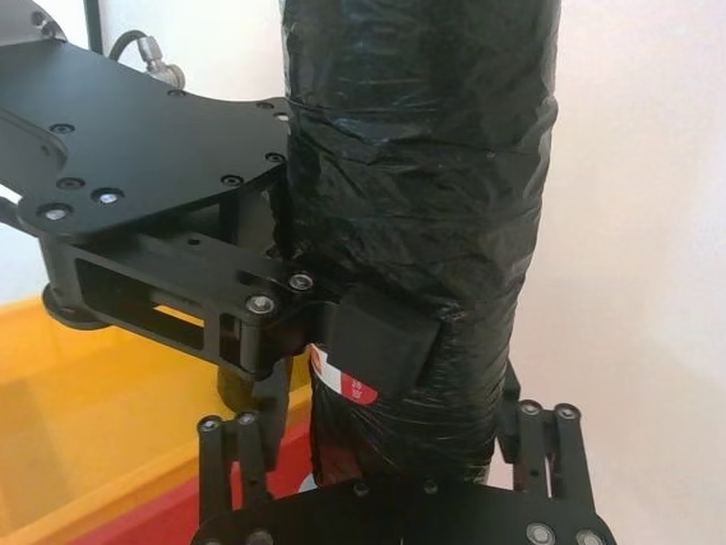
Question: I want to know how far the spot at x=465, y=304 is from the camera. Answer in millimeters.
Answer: around 96 millimetres

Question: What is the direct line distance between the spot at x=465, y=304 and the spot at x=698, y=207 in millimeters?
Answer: around 132 millimetres

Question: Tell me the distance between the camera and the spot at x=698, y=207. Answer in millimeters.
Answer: around 177 millimetres

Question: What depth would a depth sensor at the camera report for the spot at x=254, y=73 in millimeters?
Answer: around 400 millimetres

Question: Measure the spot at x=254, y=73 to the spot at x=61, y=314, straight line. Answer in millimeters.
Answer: around 343 millimetres

